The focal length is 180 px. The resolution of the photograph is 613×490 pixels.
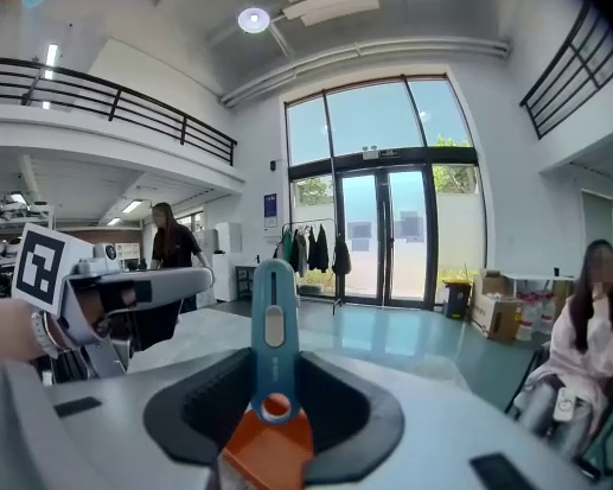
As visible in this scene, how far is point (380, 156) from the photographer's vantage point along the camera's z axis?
9.577ft

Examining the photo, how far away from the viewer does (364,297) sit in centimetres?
310.3

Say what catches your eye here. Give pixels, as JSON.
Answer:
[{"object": "orange box", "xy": [263, 462]}, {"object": "utility knife", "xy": [273, 315]}]

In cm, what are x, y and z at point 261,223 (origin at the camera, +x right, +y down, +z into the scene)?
(-89.2, -43.8, 350.4)

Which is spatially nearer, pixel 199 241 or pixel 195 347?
pixel 195 347

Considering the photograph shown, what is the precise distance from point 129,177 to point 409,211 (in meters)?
4.931

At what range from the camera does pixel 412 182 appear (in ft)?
9.278

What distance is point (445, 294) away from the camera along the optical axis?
2.533 metres

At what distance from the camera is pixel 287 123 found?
3.544 m

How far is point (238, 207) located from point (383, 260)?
3071 millimetres

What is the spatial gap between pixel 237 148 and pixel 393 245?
12.421ft

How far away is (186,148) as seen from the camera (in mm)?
2388

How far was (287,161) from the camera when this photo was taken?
349.6cm

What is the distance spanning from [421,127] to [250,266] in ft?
13.228

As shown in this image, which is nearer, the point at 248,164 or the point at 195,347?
the point at 195,347

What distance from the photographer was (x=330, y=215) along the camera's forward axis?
129.90 inches

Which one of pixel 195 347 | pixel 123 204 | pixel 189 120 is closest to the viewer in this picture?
pixel 195 347

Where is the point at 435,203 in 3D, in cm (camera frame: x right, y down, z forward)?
(210.7, -70.7, 266.7)
